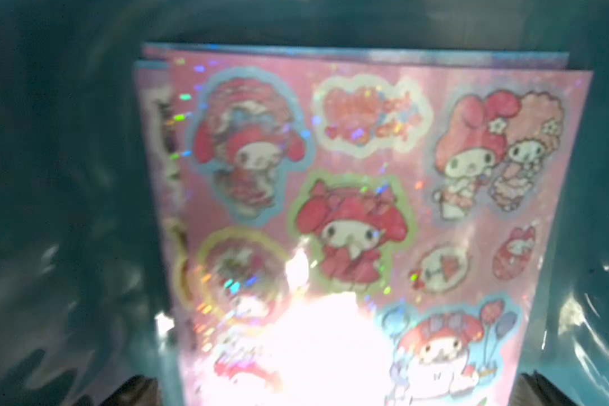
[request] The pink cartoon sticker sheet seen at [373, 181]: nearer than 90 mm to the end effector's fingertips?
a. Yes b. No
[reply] a.
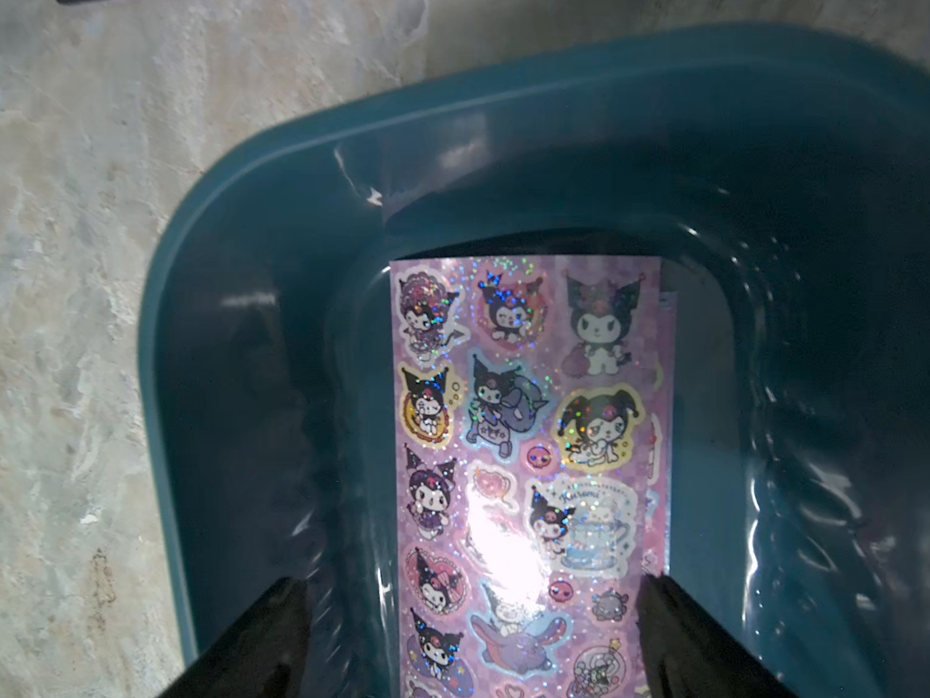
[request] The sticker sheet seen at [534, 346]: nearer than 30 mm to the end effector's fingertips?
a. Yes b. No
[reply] b.
